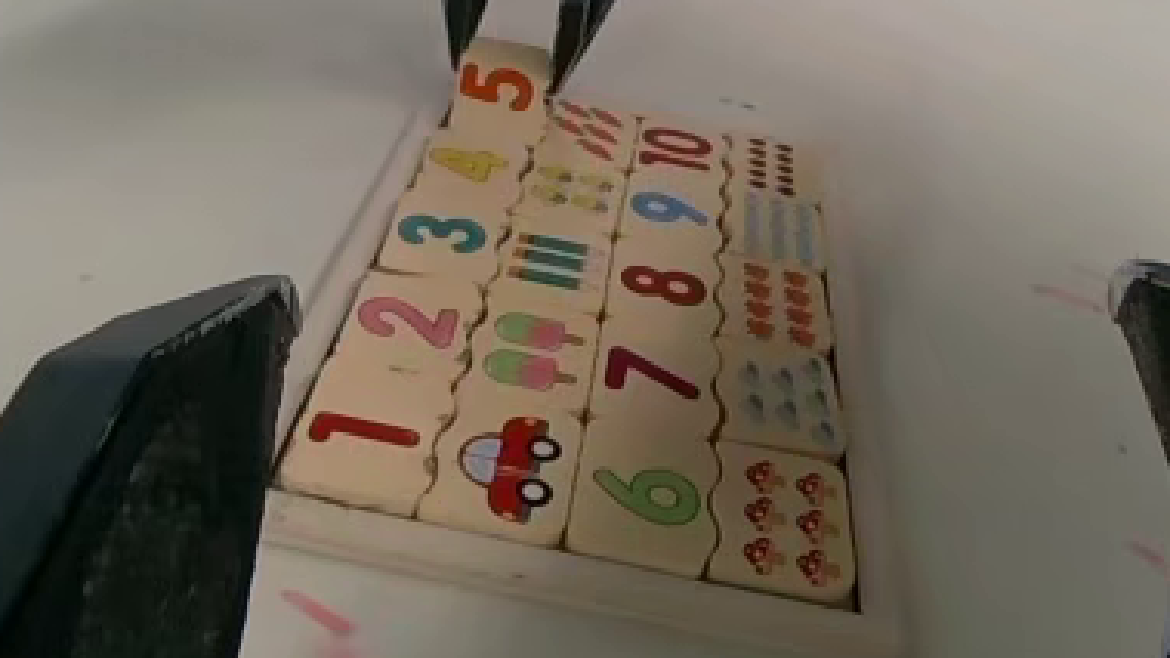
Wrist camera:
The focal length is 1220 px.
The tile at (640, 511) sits 23.3 cm from the camera.
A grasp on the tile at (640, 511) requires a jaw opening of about 2.6 cm.
